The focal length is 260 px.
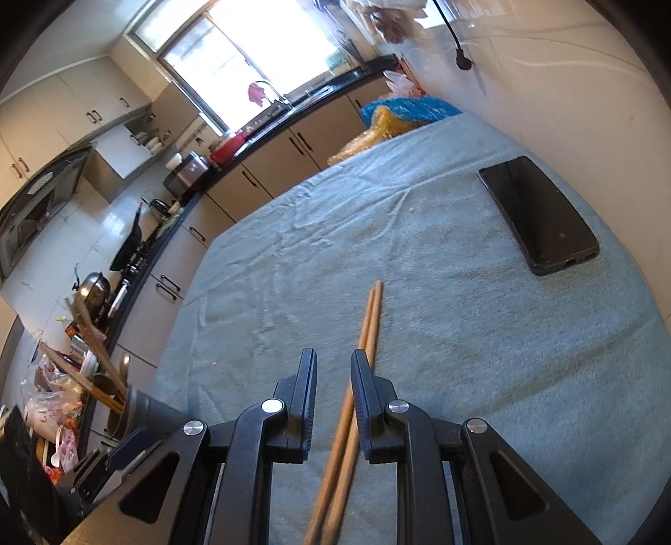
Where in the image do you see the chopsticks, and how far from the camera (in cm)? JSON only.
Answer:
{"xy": [369, 323], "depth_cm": 22.6}

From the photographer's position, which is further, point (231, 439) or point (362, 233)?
point (362, 233)

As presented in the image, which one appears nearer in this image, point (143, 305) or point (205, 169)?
point (143, 305)

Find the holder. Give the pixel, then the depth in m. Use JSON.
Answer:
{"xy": [146, 412], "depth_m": 0.218}

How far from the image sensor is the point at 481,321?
17.0 cm

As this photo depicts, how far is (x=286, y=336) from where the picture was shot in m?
0.275

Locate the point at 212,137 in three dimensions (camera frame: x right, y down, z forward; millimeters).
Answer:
(-966, -1250, 1679)

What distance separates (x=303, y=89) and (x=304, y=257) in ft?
5.974

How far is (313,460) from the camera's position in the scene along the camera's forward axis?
173 millimetres

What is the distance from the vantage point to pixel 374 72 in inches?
37.37

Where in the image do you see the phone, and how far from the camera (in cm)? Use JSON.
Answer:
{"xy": [541, 214], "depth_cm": 17.3}

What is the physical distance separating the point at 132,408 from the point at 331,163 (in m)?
0.835

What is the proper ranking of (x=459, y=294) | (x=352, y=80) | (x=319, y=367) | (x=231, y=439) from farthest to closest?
1. (x=352, y=80)
2. (x=319, y=367)
3. (x=459, y=294)
4. (x=231, y=439)

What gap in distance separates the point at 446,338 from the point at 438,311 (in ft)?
0.084

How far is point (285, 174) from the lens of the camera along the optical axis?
1.435m

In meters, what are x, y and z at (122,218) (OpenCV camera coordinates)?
(-1.519, -0.523, 1.369)

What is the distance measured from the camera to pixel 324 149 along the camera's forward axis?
1303mm

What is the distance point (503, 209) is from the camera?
0.205 meters

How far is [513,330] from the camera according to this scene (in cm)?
15.0
